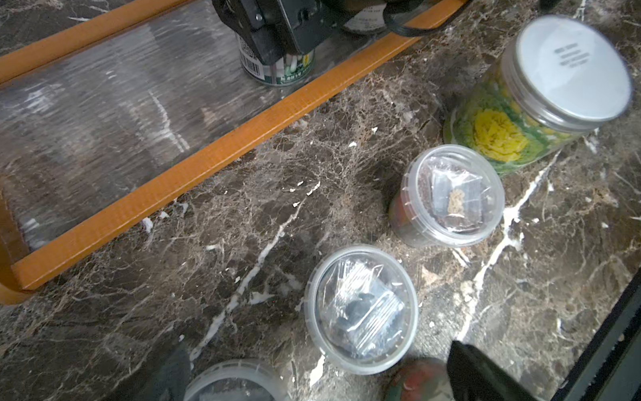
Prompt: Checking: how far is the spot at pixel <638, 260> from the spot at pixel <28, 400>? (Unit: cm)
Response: 51.1 centimetres

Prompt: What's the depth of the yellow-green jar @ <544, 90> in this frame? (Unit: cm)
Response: 17.9 centimetres

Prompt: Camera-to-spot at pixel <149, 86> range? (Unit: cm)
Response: 26.1 centimetres

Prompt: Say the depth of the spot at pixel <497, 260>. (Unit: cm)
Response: 24.4 centimetres

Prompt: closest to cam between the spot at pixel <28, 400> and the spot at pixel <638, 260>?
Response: The spot at pixel <28, 400>

